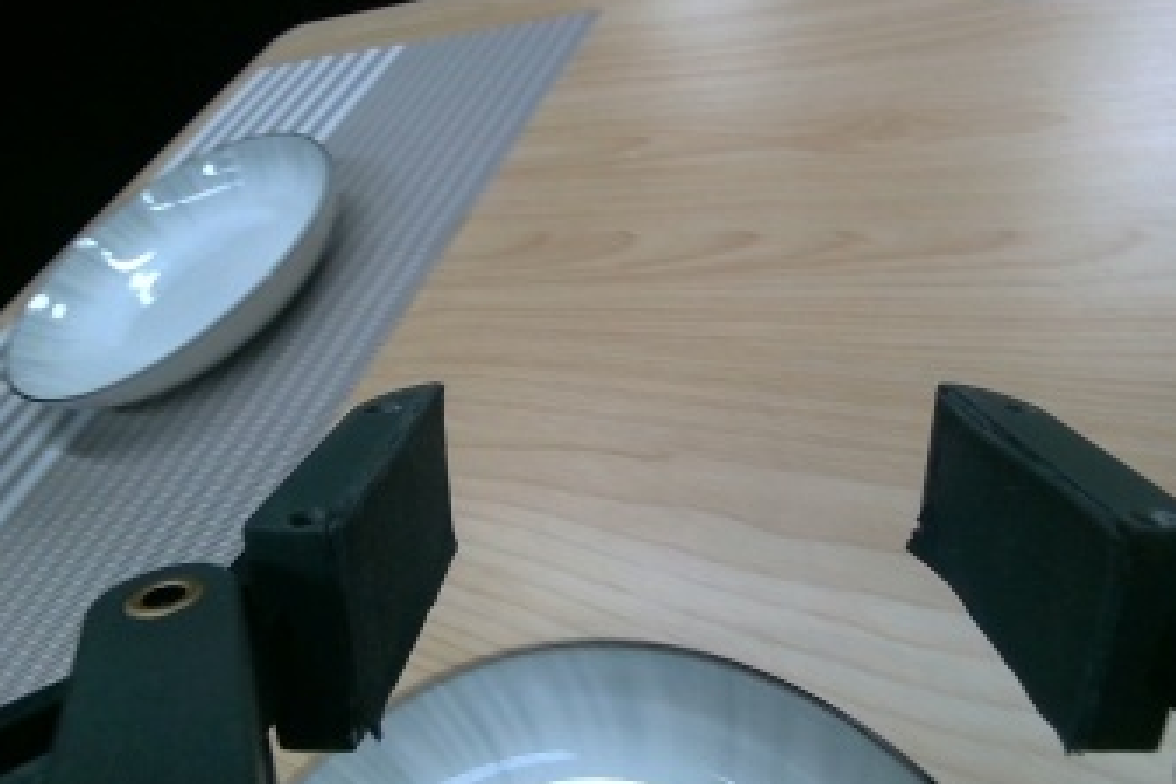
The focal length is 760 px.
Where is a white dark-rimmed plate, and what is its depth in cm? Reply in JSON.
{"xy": [176, 264], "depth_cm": 41.7}
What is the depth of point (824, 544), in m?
0.197
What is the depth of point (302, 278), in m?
0.340
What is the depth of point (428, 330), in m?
0.308
